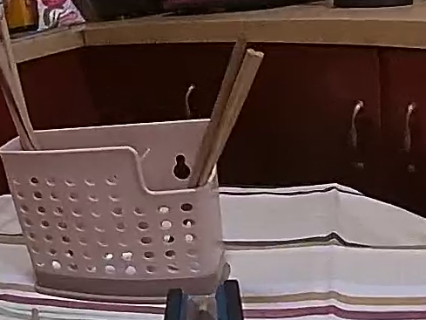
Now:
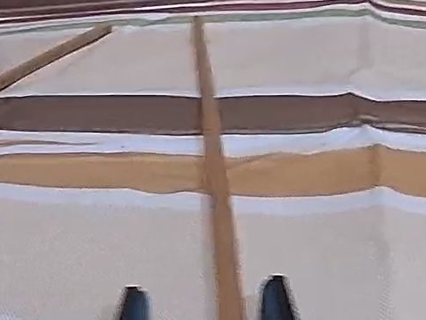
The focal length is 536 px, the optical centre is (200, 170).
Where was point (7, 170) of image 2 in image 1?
out of view
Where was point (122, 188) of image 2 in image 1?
out of view
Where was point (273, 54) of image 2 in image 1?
out of view
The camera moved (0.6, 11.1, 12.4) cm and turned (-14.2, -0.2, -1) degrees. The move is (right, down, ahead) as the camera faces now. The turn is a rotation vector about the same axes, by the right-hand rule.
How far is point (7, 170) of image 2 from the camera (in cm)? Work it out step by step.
Match in image 1: out of view, so can't triangulate
Depth ≈ 20.0 cm
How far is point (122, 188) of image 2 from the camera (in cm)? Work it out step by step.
Match in image 1: out of view, so can't triangulate
Depth ≈ 18.2 cm
